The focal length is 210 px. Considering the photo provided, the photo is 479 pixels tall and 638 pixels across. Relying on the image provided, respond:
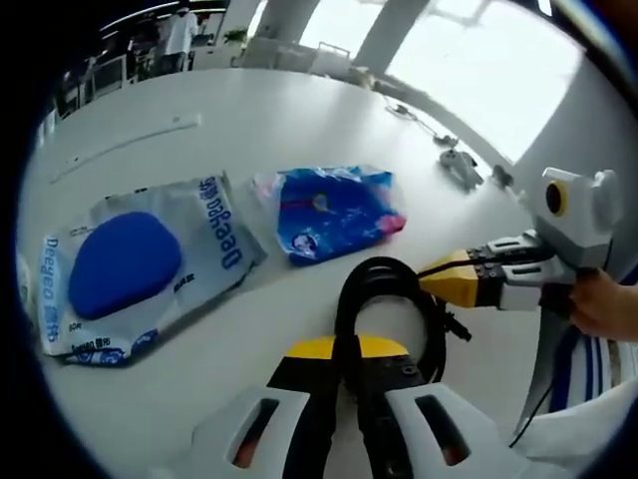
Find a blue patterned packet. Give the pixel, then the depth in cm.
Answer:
(329, 211), 18.5 cm

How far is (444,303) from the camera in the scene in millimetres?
163

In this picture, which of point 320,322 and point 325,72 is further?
point 325,72

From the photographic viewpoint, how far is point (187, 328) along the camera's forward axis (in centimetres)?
9.6

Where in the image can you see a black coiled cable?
(390, 299)

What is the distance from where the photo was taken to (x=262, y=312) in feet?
0.402

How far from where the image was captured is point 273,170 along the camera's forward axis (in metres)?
0.209

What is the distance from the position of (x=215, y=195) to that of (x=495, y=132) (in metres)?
2.167

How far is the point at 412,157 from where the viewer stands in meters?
0.405

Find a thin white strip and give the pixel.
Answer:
(125, 140)

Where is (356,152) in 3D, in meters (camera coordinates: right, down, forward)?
(0.026, -0.147, 0.308)

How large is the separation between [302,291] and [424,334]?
107 mm

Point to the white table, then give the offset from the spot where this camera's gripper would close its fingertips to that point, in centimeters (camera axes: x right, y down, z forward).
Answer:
(299,110), offset (-7.7, -31.9, 22.6)

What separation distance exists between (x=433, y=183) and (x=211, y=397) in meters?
0.427

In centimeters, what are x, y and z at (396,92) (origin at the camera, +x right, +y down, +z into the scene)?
(56.6, -154.5, 165.8)

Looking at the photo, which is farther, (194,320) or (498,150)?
(498,150)

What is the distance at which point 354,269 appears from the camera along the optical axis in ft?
0.515

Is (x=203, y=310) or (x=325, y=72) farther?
(x=325, y=72)

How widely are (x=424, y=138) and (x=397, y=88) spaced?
1.683 m

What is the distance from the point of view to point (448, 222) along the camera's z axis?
28.9 centimetres

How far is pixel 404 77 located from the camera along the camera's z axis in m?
1.684
